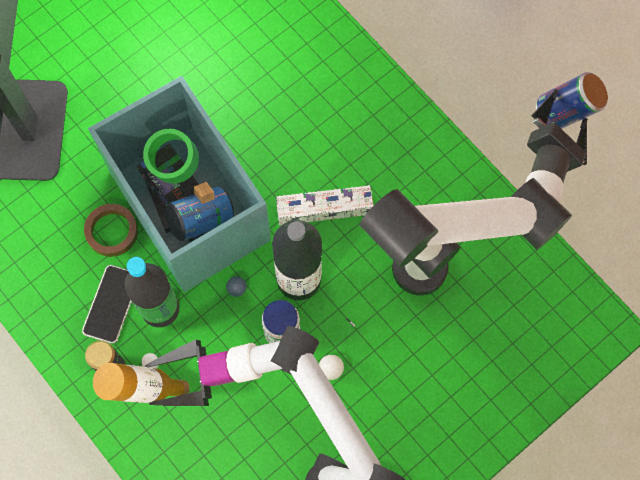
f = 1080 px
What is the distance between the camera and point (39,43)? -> Around 2.28 m.
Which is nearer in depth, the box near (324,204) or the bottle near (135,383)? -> The bottle is nearer.
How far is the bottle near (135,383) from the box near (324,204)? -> approx 0.57 m
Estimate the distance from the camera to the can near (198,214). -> 1.99 m.
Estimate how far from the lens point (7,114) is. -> Close to 2.08 m.
